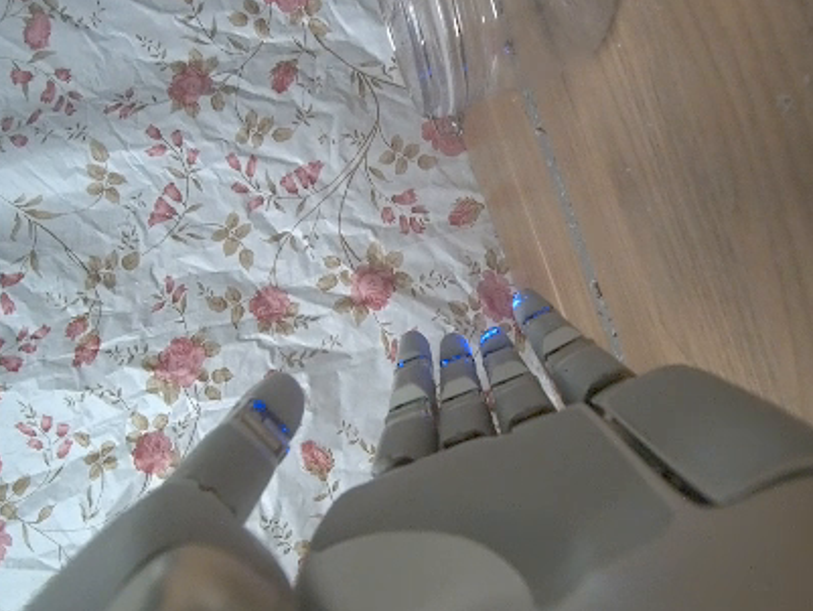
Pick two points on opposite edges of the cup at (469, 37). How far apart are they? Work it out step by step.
True size: about 9.4 cm
Edge pixels: (394, 37), (607, 37)
Size in the image = 607 - 394 = 213 px
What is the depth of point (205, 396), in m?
0.53
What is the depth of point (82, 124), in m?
0.56
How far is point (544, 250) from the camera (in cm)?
40.8
